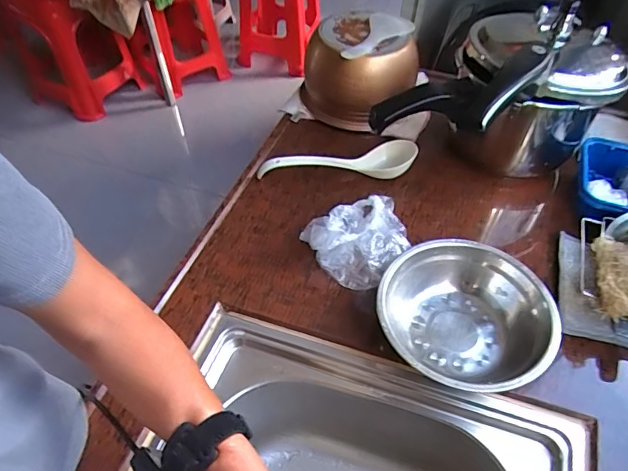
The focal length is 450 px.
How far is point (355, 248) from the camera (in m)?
0.535
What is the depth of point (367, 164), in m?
0.646
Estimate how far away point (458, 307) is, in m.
0.462
